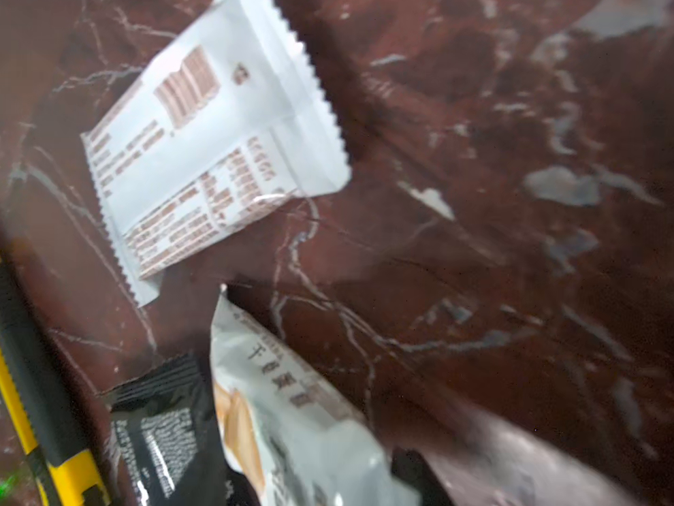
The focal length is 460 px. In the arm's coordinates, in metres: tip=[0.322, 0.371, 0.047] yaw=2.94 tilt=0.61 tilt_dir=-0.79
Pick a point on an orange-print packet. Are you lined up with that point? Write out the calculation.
Orange-print packet: at (300, 469)
Spot straight below the gripper: (307, 474)
Offset right in the picture ≈ 0.004 m
Offset up in the picture ≈ 0.007 m
Picture right, in the arm's axes = (cos(yaw), sin(yaw)) = (cos(2.94), sin(2.94)) = (-0.980, 0.200)
Picture up, in the arm's axes = (-sin(yaw), cos(yaw)) = (-0.200, -0.980)
Move = offset right × picture right + offset up × picture up = 0.004 × (-0.980, 0.200) + 0.007 × (-0.200, -0.980) = (-0.005, -0.006) m
Goal = tip + move = (0.322, 0.371) + (-0.005, -0.006) = (0.317, 0.365) m
Distance to move = √((-0.005)² + (-0.006)²) = 0.008 m
Lined up (within 0.02 m)? 0.008 < 0.02, so yes
